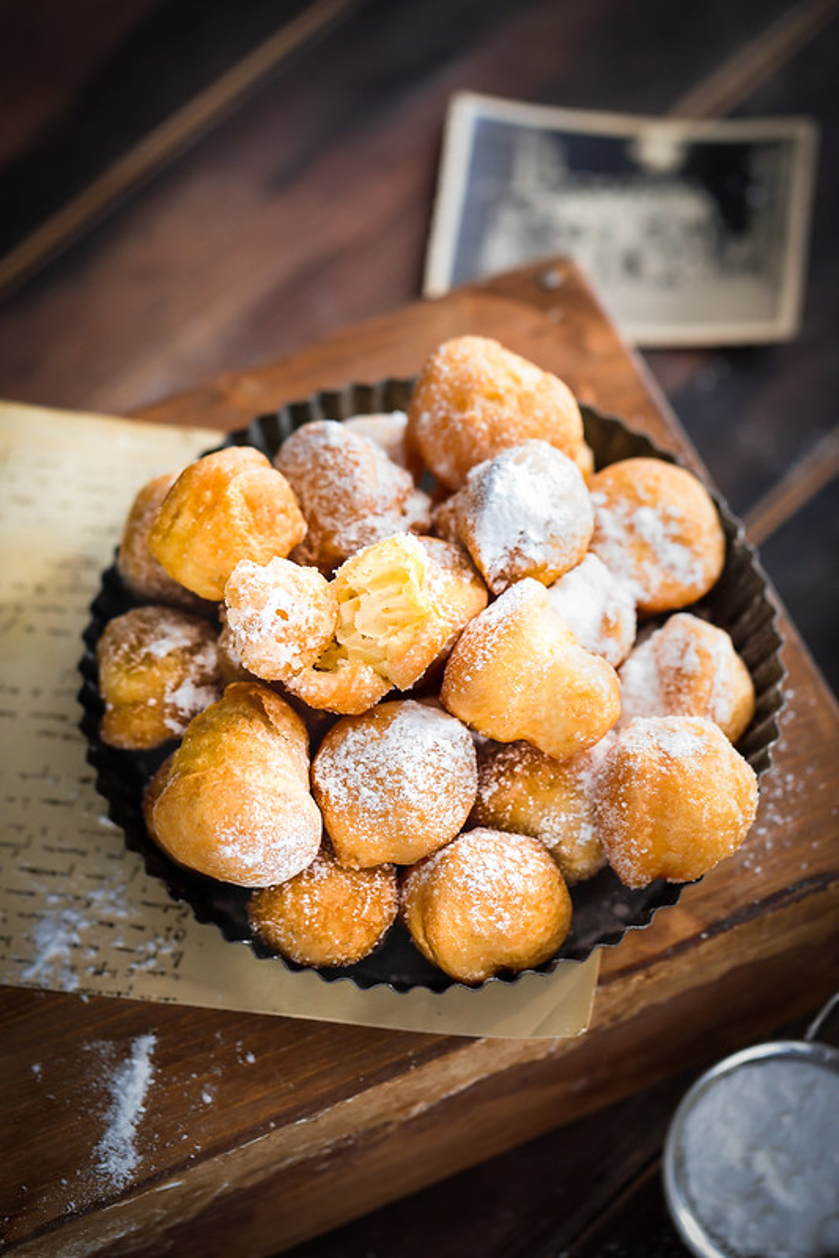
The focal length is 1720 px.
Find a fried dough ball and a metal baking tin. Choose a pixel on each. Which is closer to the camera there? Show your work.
Fried dough ball: at (241, 792), depth ≈ 40.6 cm
Metal baking tin: at (591, 895), depth ≈ 44.9 cm
Compare the depths: 40.6 < 44.9
Closer to the camera: fried dough ball
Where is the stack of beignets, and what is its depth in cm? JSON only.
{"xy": [435, 668], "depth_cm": 43.4}
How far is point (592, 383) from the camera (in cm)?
56.1
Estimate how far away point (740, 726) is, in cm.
45.0
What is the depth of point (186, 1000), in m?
0.464
